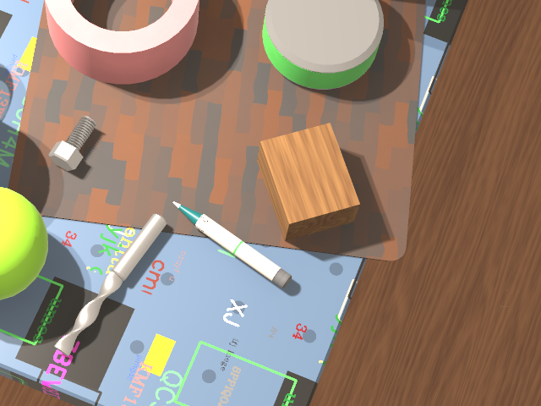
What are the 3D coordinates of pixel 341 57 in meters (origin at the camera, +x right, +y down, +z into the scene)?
(0.050, -0.102, 1.015)

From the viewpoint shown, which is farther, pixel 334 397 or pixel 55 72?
pixel 334 397

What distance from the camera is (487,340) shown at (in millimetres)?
1629

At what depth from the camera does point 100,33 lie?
992mm

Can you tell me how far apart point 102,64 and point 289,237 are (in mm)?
177

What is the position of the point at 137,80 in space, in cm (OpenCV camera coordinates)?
(-9.5, -8.7, 103.0)

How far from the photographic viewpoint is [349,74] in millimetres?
1026

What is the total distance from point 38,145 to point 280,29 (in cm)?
18.8

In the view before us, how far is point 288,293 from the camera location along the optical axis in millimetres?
986

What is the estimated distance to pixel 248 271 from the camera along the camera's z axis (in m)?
0.990

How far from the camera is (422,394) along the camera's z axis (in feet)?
5.249

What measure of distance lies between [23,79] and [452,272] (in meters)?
0.754

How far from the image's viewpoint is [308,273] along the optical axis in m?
0.992

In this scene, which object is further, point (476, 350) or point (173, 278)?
point (476, 350)

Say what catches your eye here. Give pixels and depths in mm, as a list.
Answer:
- block (308, 181): 979 mm

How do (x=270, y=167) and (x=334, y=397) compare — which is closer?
(x=270, y=167)

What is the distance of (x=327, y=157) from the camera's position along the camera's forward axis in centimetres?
98.7

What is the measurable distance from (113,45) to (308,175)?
0.161 m
